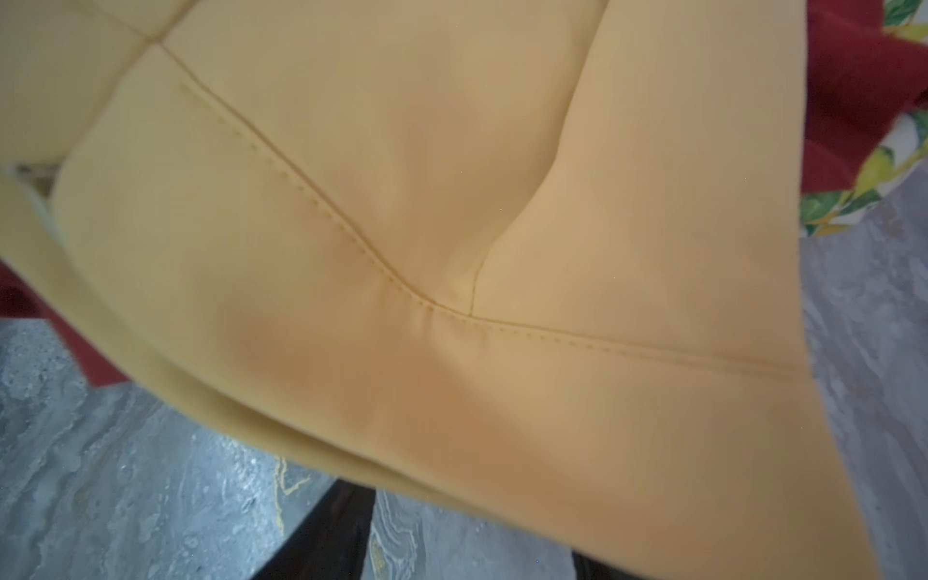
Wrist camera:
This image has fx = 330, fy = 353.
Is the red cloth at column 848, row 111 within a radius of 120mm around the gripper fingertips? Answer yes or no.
No

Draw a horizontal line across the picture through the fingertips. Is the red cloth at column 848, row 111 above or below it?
Above

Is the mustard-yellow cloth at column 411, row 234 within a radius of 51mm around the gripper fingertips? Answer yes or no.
No

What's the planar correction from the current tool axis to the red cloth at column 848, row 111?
Right by 126mm; up by 86mm

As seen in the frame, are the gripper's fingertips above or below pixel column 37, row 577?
Above

